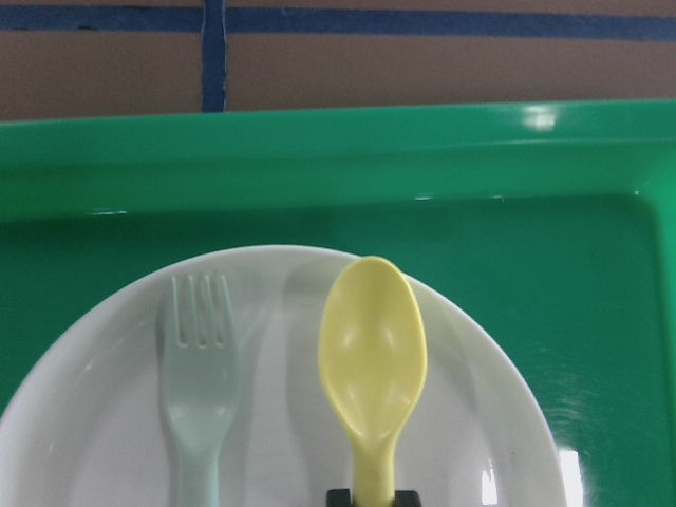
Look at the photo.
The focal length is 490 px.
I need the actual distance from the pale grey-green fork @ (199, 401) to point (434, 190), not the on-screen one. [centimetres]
11.1
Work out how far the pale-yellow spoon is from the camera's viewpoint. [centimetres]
15.8
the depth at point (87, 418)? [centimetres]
16.3
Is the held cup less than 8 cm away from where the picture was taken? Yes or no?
not visible
